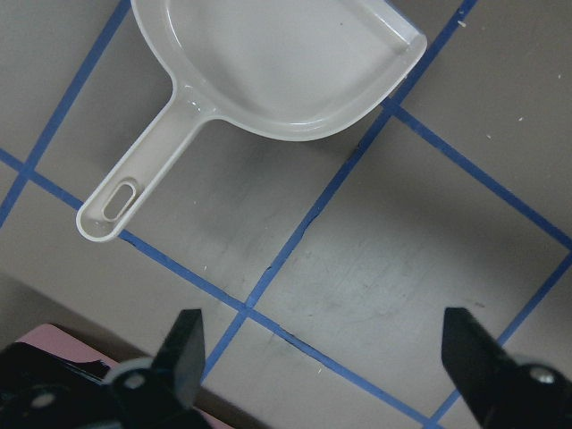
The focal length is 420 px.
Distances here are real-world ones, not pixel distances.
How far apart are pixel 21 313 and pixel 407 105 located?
1.372ft

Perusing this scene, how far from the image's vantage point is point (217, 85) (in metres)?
0.368

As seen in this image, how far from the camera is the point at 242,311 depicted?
0.414 metres

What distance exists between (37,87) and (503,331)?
1.647ft

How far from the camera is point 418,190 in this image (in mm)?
395

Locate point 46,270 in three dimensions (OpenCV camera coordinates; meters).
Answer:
(-0.236, 0.055, 0.399)

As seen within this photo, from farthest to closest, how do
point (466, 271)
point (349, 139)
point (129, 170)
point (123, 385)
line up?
point (466, 271)
point (349, 139)
point (129, 170)
point (123, 385)

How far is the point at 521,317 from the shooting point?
42.6 centimetres

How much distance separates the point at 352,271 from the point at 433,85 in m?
0.188

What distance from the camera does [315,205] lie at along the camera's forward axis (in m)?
0.395

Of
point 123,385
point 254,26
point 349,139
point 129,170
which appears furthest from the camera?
point 349,139

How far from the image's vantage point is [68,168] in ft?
1.247

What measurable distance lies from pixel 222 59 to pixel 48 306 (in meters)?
0.289

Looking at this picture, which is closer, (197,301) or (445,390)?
(197,301)

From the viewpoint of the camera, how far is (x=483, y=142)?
0.388m

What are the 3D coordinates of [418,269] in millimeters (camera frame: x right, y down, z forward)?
(124, 55, 412)

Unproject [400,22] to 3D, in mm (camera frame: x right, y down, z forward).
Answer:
(93, -165, 361)

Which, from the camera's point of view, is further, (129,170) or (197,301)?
(197,301)

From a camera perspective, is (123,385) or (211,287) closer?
(123,385)

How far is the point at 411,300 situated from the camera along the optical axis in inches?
16.46

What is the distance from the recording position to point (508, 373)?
0.104m

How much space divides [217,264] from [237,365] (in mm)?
108

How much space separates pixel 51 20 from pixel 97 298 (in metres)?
0.254
